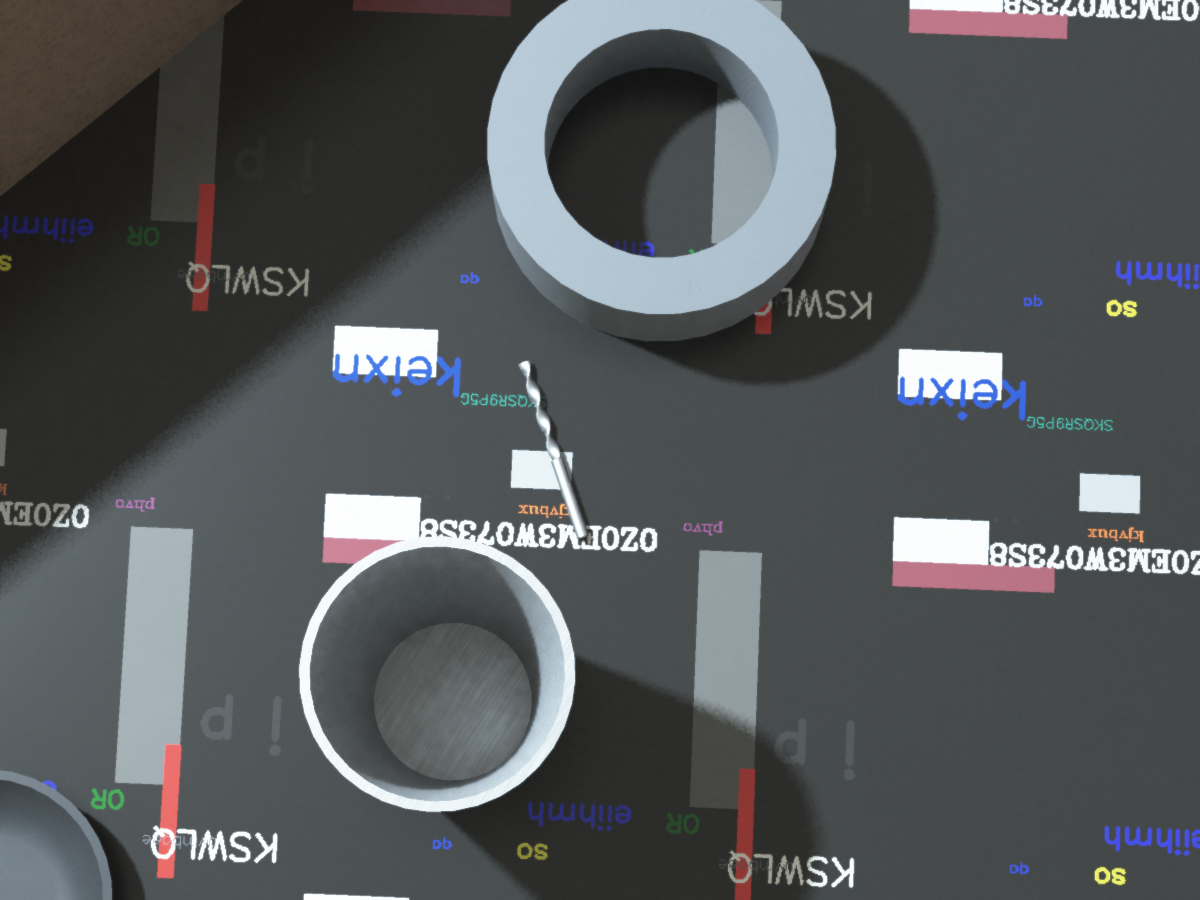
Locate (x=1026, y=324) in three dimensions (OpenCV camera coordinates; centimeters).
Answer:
(14.3, -4.2, 117.6)

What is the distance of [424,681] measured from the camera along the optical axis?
1155 mm

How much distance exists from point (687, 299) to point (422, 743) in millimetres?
170

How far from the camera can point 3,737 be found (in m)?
1.157

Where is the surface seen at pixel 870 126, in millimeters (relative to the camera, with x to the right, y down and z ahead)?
(91, -109, 1187)

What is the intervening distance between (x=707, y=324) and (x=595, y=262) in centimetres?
4.9

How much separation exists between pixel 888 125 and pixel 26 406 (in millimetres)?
304

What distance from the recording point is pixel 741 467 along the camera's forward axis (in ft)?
3.836

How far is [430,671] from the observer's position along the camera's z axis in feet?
3.790

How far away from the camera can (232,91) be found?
1.190 m

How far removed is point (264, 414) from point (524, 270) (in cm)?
9.9

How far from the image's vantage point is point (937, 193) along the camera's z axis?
46.58 inches

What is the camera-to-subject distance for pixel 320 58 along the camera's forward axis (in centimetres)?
119.1

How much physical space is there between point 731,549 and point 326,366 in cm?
14.8

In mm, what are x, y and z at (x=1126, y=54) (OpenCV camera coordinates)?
(178, -134, 1190)

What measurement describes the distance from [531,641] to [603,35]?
0.652 ft

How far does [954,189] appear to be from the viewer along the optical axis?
46.59 inches

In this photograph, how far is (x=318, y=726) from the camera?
3.444 ft
